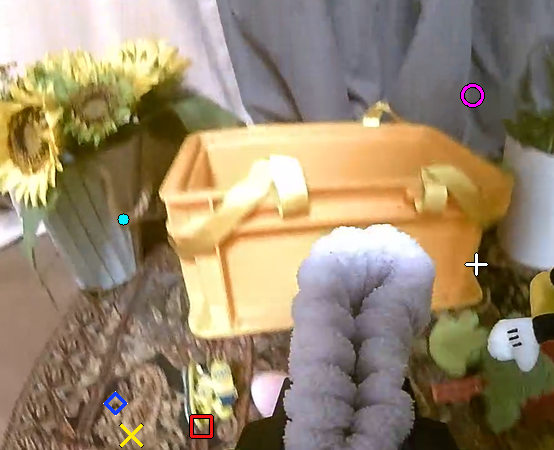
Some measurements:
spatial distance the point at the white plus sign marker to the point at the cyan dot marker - 0.41 meters
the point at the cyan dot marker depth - 0.39 meters
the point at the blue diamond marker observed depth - 0.28 meters
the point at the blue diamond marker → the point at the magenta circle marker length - 0.62 meters
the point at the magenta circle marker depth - 0.53 meters
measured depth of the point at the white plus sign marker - 0.42 meters
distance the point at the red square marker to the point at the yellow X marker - 0.06 meters
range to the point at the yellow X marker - 0.25 meters
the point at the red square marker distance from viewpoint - 0.25 meters
